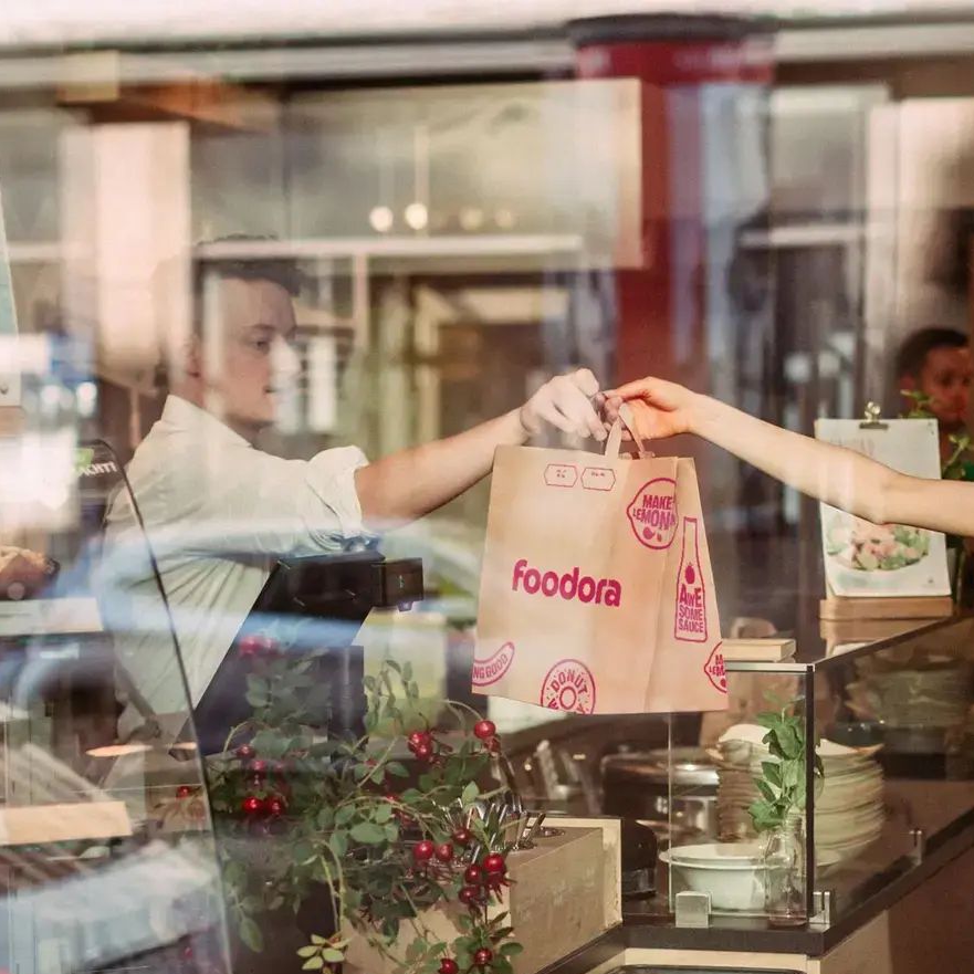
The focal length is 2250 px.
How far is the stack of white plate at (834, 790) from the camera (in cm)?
365.4
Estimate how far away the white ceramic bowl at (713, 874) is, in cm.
330.3
